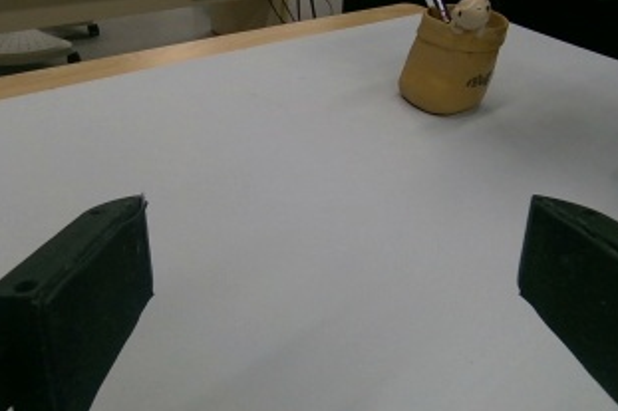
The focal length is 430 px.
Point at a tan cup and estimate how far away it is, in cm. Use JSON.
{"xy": [450, 66], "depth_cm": 36.2}
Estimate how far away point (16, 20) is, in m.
1.236
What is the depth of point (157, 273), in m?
0.235
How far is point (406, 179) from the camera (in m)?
0.314
